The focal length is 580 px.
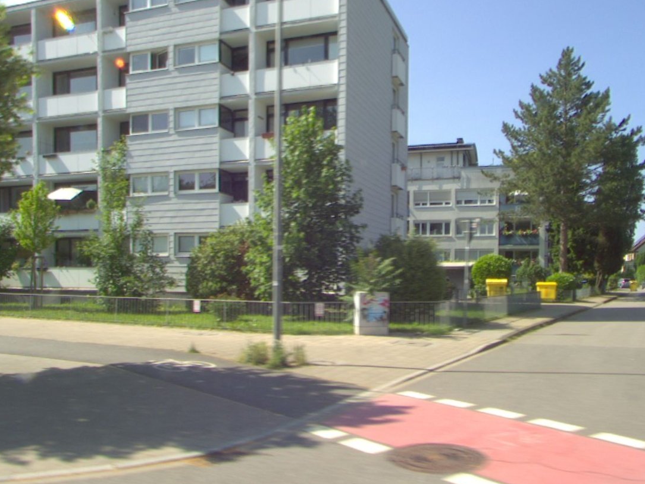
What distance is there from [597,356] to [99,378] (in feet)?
29.9

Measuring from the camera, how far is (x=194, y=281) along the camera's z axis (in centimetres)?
2148

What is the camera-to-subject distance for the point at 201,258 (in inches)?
847

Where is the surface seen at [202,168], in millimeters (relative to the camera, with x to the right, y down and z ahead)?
(-5275, -3078, 25848)

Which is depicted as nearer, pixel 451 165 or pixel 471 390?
pixel 471 390

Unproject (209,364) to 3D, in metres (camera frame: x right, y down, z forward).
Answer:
(-1.92, 1.99, 9.74)

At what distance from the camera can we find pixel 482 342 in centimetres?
1328

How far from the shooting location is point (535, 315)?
22498 mm

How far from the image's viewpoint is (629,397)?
23.7ft

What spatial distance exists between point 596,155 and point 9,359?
4032 cm

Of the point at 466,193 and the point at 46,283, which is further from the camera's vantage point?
the point at 466,193

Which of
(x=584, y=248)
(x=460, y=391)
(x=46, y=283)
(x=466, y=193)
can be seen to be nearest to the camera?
(x=460, y=391)

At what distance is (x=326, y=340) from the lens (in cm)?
1300

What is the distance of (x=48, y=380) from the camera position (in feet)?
26.6

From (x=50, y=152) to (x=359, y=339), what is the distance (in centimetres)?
2192

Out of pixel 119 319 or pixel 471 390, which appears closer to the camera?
pixel 471 390

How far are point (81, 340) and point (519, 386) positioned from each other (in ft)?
30.6

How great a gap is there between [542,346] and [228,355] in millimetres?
7083

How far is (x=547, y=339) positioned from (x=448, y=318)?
260 centimetres

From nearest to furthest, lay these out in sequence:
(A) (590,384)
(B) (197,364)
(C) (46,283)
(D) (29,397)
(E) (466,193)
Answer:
(D) (29,397)
(A) (590,384)
(B) (197,364)
(C) (46,283)
(E) (466,193)

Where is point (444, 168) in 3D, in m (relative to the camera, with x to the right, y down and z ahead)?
(11.68, -6.68, 56.87)

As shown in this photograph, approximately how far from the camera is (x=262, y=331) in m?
14.8

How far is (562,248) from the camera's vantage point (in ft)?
153
